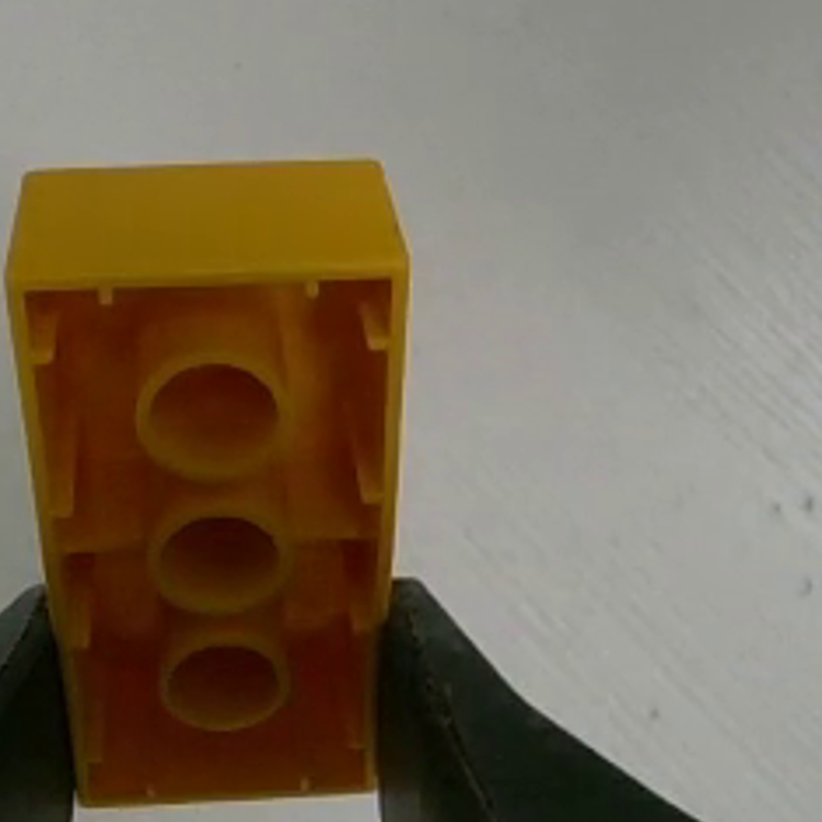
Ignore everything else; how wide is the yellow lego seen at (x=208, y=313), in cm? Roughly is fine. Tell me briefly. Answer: The real width of the yellow lego seen at (x=208, y=313) is roughly 3 cm.
